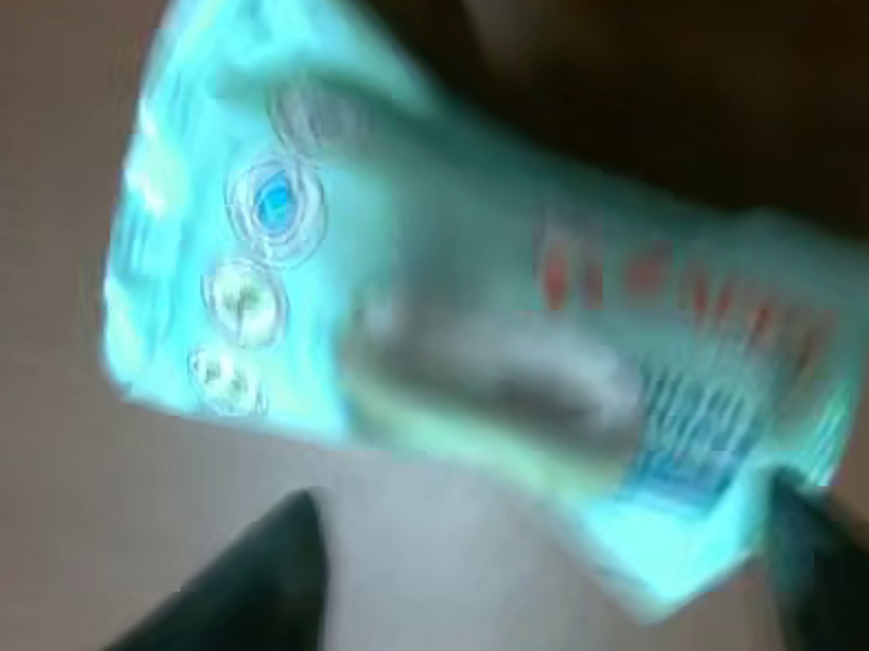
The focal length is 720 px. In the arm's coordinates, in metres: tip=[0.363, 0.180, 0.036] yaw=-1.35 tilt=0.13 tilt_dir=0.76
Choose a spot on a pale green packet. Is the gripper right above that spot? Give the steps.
Pale green packet: at (328, 192)
Where the gripper would land: (531, 482)
Offset right in the image: about -0.028 m
Offset up in the image: about 0.043 m
Image right, in the arm's axes = (cos(yaw), sin(yaw)) = (cos(-1.35), sin(-1.35)) = (0.219, -0.976)
Image up, in the arm's axes = (-sin(yaw), cos(yaw)) = (0.976, 0.219)
Move = offset right * image right + offset up * image up = -0.028 * (0.219, -0.976) + 0.043 * (0.976, 0.219) = (0.036, 0.037) m
Target = tip + move = (0.363, 0.180) + (0.036, 0.037) = (0.399, 0.217) m
Distance to move = sqrt(0.036^2 + 0.037^2) = 0.052 m
Lined up (within 0.02 m)? 0.052 >= 0.02, so no
